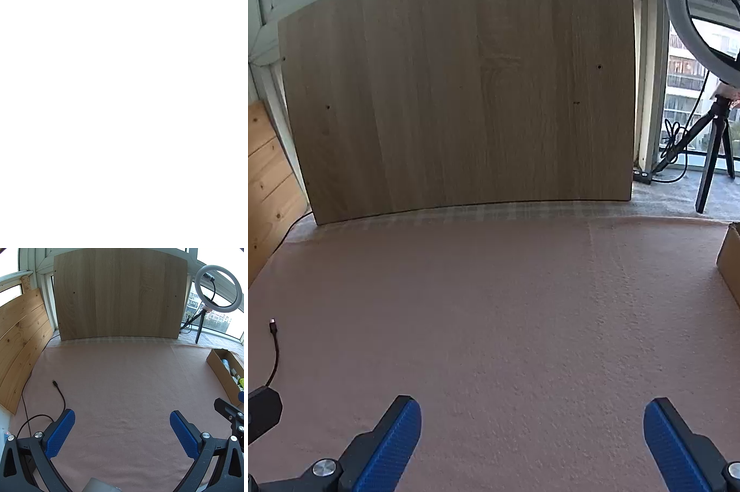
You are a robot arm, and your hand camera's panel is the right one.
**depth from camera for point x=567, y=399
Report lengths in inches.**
Depth: 10.1 inches.

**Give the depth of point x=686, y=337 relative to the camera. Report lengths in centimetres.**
Estimated at 28.3 centimetres.

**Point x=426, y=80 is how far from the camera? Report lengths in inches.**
Looks like 17.4 inches.

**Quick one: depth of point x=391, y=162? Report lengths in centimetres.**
About 50.9 centimetres from the camera.

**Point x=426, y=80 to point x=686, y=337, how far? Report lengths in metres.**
I'd say 0.471 metres.

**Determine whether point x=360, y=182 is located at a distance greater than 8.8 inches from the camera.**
yes

